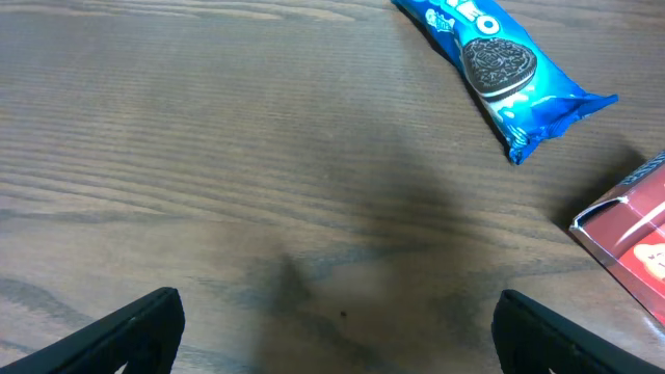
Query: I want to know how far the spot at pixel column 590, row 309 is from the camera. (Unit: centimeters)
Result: The camera is separated from the spot at pixel column 590, row 309 by 16.1 cm.
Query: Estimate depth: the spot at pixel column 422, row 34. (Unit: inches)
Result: From the lens, the spot at pixel column 422, row 34 is about 10.1 in away.
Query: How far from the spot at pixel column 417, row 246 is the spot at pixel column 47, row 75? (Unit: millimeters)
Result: Measured point to point, the spot at pixel column 47, row 75 and the spot at pixel column 417, row 246 are 310 mm apart.
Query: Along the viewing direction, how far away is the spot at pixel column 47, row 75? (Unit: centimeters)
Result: The camera is separated from the spot at pixel column 47, row 75 by 26.6 cm.
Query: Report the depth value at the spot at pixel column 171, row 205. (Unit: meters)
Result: The distance from the camera to the spot at pixel column 171, row 205 is 0.203 m.
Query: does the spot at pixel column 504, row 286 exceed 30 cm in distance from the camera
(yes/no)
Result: No.
